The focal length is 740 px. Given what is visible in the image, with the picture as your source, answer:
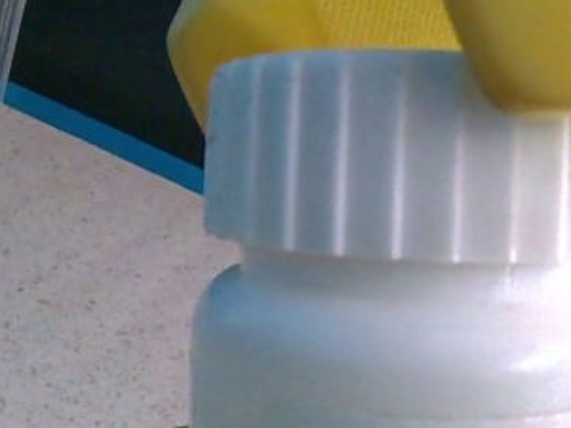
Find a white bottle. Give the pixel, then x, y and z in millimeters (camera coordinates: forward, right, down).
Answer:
(412,379), at (54, 9, 12)

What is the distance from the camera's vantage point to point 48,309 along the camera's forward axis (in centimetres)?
46.2

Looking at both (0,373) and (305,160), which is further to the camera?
(0,373)

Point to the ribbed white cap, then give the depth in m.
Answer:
(421,162), 0.053 m

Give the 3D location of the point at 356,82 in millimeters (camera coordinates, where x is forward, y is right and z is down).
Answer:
(53, 5, -9)

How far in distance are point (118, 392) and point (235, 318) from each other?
1.239 ft

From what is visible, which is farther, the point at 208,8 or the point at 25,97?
the point at 25,97

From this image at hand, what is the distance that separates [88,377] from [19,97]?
39.8 cm

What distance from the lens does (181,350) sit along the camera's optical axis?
467 mm

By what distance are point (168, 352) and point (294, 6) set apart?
0.392 m

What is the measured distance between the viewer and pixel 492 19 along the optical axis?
0.045 metres

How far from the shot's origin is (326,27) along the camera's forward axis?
9.5cm

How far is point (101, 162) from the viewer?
645 millimetres

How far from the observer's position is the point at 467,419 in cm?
5.3

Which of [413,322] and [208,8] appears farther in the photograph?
[208,8]

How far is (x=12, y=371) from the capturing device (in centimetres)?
41.0

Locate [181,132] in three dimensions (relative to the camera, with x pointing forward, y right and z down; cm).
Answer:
(71.2, -9.5, -7.7)

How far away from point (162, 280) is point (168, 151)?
0.225 meters

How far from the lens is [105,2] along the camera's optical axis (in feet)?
2.256
